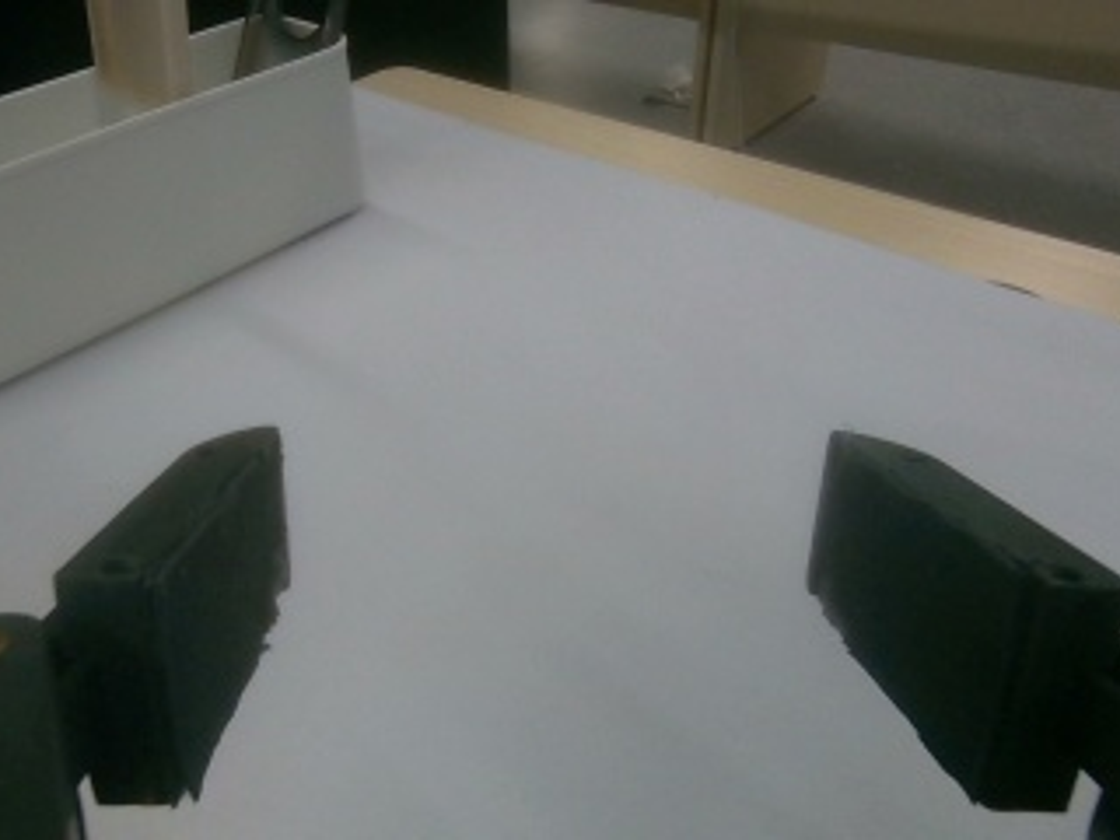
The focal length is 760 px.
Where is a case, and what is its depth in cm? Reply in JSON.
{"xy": [124, 229], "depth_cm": 36.1}
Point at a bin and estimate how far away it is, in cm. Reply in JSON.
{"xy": [57, 194], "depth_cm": 33.3}
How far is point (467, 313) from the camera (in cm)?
37.3
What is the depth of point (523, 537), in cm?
27.1
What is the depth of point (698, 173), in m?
0.506
